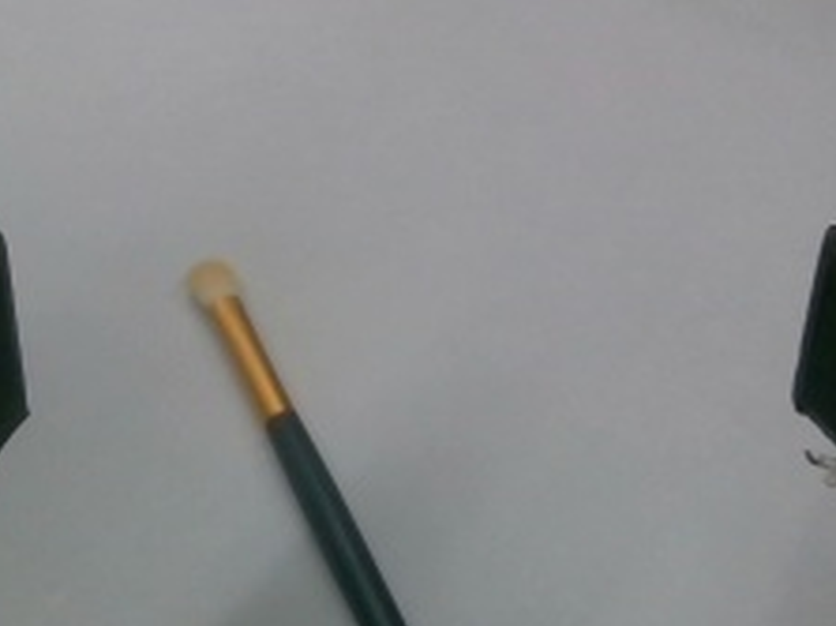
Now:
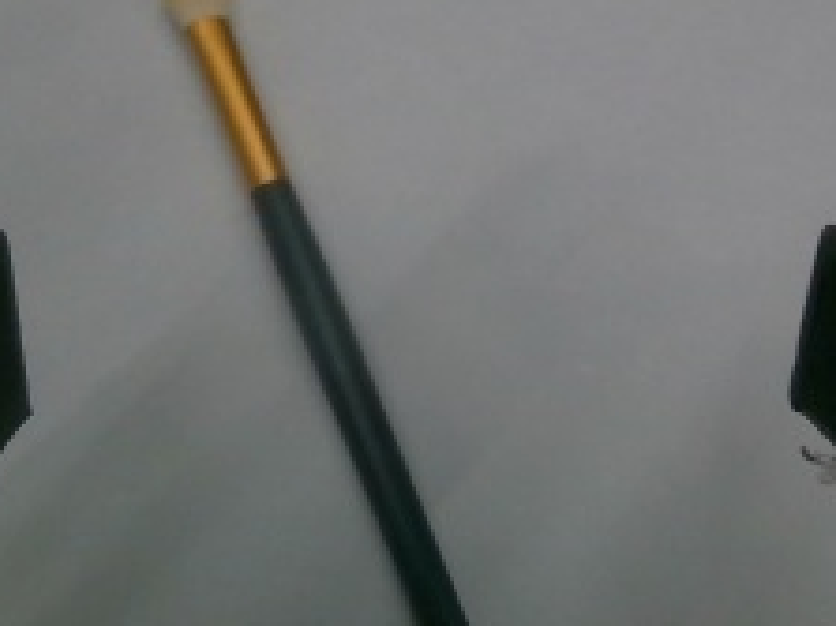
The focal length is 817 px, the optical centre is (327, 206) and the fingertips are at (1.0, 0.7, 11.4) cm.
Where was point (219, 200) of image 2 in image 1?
[237, 433]
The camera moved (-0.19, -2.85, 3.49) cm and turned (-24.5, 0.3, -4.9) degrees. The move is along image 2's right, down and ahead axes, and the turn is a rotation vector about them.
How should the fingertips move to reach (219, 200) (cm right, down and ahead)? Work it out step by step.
Same point in image 1: (237, 433)
Lens distortion: small
With the camera's turn undone = (237, 433) rotated by (24.5, -0.3, 4.9) degrees = (231, 69)
Disparity in y = 69 - 200 = -131 px
Pixels from centre = 69 - 206 = -137 px
Depth = (focal length * move down - pixels from centre * move ahead) / disparity = (817 * (-2.85) - (-137) * 3.49) / (-131) = (-2328.45 - (-478.13)) / (-131) = -1850.32 / (-131) = 14.1 cm
Right of the camera = (x - centre x) * depth / focal length = (219 - 327) * 14.1 / 817 = -1.9 cm
Down from the camera = (y - centre y) * depth / focal length = (200 - 206) * 14.1 / 817 = -0.1 cm
From the fingertips = (right, down, depth) - fingertips = (-1.9, -0.1, 14.1) - (1.0, 0.7, 11.4) = (-2.9, -0.8, 2.7) cm
Would closing now pinch that exact spot? no
